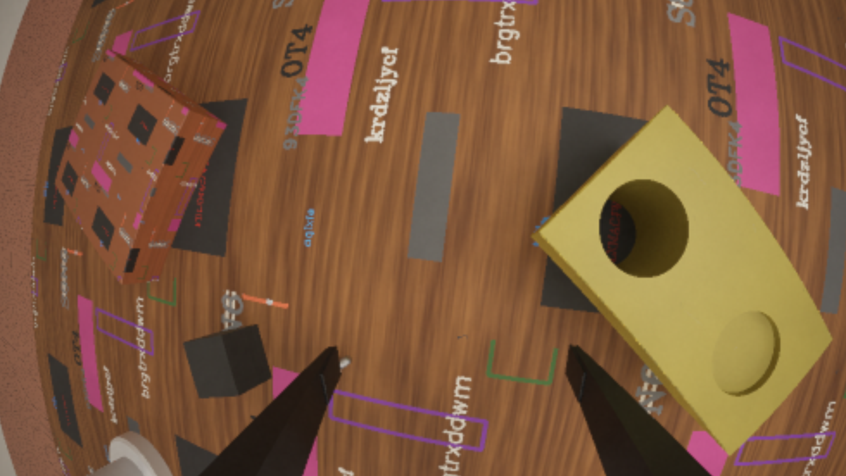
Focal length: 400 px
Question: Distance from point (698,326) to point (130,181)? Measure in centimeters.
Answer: 33

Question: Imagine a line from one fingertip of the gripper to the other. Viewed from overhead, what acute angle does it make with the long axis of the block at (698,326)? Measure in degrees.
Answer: 46

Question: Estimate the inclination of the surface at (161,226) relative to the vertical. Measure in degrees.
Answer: 0

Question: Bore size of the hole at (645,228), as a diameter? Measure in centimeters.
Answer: 4

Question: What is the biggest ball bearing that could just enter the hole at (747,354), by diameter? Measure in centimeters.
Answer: 4

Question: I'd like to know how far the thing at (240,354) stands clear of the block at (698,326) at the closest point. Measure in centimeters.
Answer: 18

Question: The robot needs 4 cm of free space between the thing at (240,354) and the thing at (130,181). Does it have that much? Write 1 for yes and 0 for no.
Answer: 1

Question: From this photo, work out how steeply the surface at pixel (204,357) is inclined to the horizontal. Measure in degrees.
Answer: 0

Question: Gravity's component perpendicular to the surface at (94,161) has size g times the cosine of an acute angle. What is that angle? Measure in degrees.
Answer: 0

